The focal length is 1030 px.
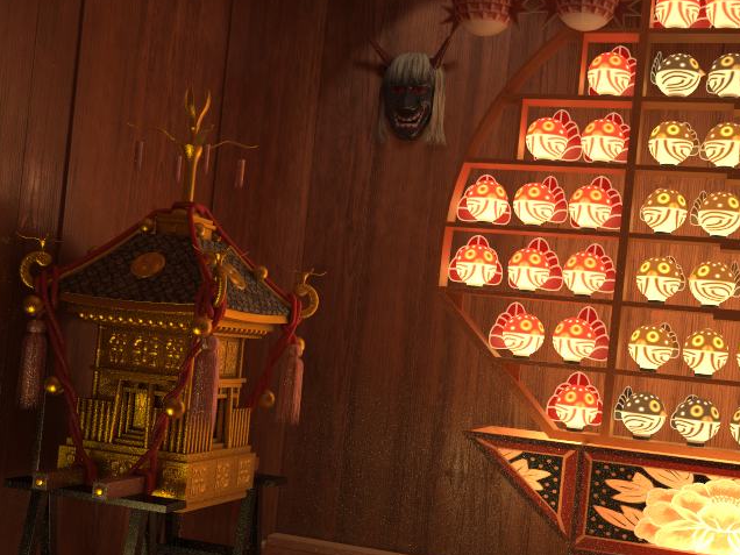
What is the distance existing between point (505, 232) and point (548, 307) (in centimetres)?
62

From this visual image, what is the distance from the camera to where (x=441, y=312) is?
4.13 meters

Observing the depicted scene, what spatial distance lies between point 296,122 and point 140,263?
165 cm

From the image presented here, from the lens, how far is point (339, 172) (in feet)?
14.2

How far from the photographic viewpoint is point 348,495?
165 inches

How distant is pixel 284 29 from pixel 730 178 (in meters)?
1.80

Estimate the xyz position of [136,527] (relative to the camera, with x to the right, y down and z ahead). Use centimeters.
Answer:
(-55, 59, 242)

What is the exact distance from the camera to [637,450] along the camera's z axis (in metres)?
3.42

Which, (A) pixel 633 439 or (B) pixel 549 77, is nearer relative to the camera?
(A) pixel 633 439

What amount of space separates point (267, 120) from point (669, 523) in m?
2.07

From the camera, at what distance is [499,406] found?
4.01 meters

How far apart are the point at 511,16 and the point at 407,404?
5.31 feet

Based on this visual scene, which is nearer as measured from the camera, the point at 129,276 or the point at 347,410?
the point at 129,276

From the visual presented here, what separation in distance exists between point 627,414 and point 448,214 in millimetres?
895

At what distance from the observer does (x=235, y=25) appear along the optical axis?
365cm

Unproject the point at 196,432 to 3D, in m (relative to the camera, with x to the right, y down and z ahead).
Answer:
(-0.41, 0.37, 2.45)

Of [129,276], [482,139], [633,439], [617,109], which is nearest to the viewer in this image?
[129,276]

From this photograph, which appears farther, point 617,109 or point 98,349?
point 617,109

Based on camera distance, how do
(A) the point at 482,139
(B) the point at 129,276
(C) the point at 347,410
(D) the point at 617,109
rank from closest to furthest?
(B) the point at 129,276, (A) the point at 482,139, (D) the point at 617,109, (C) the point at 347,410

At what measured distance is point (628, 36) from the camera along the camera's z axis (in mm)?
3384

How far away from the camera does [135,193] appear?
10.4 ft

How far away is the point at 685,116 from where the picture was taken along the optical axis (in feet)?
12.7

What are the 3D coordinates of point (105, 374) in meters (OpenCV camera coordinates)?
(-0.68, 0.25, 2.68)
